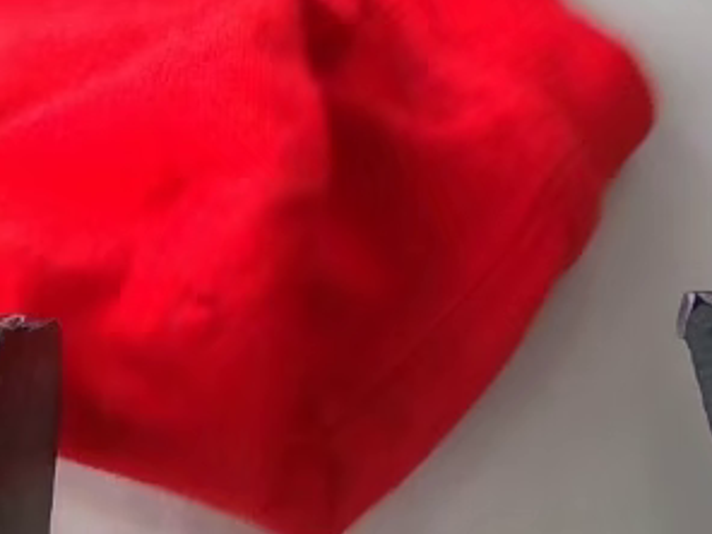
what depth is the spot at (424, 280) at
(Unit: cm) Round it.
That's 11 cm.
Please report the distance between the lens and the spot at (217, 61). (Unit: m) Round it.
I'd estimate 0.12 m.
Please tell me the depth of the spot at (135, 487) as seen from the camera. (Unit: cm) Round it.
Its depth is about 10 cm.
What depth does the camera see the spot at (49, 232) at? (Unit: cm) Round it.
Approximately 11 cm.
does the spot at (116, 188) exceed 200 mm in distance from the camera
nope
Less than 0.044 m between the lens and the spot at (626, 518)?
nope
